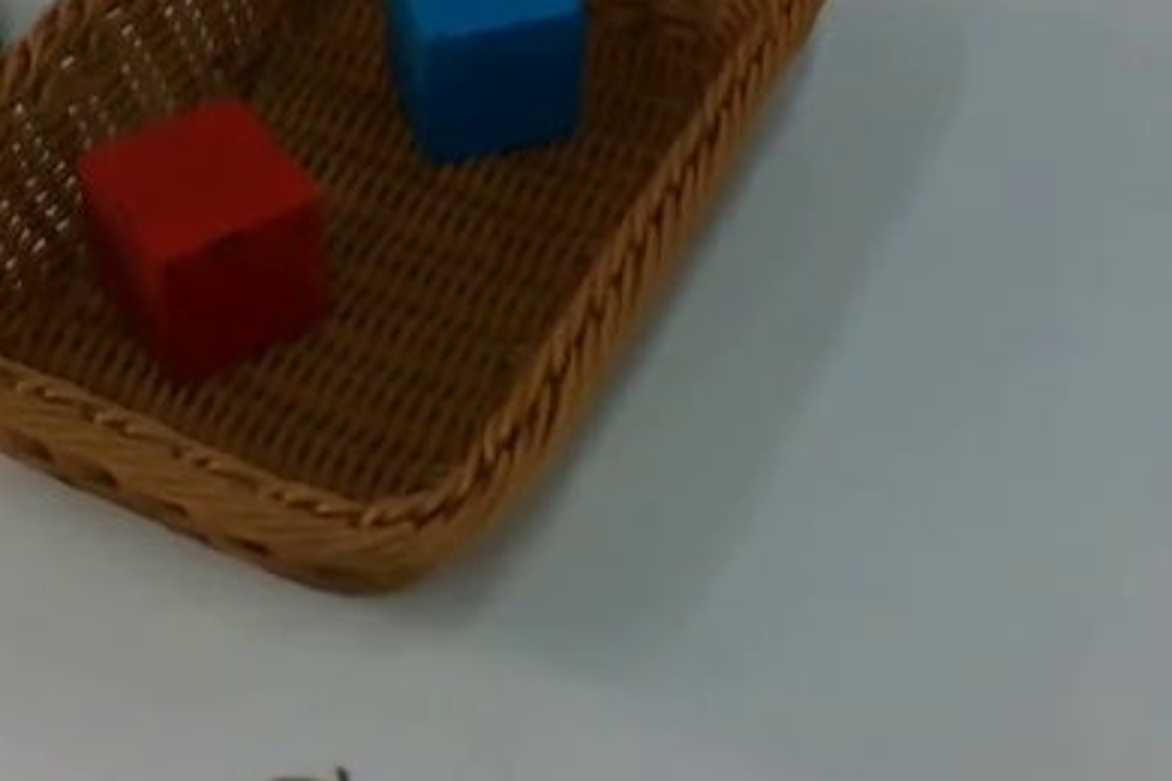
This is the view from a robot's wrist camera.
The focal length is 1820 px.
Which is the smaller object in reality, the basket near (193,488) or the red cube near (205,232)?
The red cube
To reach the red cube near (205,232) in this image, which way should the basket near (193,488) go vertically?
Up
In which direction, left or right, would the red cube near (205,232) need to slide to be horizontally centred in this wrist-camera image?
Right
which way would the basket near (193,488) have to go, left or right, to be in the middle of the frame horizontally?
Right
